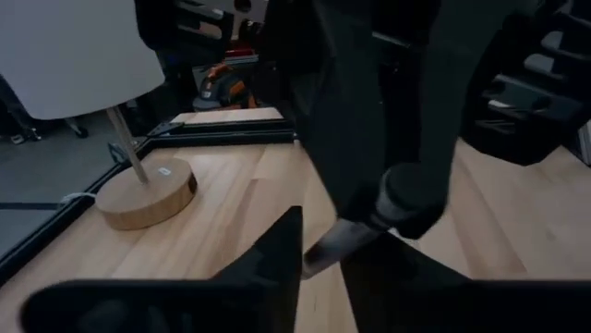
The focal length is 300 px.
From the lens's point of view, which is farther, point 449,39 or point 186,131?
point 186,131

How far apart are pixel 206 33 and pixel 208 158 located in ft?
1.459

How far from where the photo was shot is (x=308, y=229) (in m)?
0.366

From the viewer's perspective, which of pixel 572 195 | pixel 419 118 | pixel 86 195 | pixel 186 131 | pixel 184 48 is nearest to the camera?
pixel 419 118

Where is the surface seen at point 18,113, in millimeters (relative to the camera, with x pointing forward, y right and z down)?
(3036, -2854, -571)

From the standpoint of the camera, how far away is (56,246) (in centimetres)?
40.0

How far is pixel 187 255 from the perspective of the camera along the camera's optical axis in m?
0.355

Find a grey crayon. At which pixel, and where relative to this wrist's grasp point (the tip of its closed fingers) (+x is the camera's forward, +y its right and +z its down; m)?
[337, 242], offset (-0.034, 0.000, 0.000)

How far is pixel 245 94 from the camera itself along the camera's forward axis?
2.169 m

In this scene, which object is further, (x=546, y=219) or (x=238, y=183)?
(x=238, y=183)

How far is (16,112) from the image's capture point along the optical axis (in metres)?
3.010

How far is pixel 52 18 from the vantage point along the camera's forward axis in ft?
0.941

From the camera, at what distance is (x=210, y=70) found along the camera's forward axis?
221.9cm

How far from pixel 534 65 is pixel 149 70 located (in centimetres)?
37.2

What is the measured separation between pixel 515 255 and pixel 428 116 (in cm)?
31.8

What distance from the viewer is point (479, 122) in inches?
5.34

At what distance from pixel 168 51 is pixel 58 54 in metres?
0.266

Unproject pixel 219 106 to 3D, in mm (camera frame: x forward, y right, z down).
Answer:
(2050, -535, -427)
